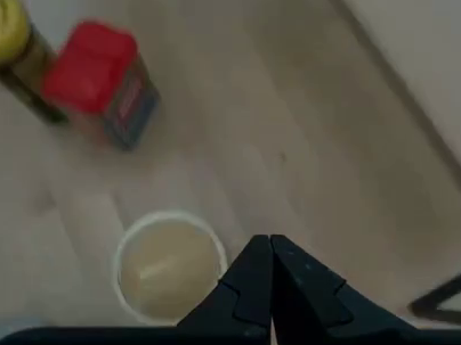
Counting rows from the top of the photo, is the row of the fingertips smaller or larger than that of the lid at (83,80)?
The row number is larger for the fingertips.
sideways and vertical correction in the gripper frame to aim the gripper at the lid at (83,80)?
Go 11 cm left and 4 cm up.
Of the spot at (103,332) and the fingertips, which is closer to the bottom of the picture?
The spot at (103,332) is nearer the bottom of the picture than the fingertips.
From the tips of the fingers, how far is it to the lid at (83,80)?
Something like 20 cm.
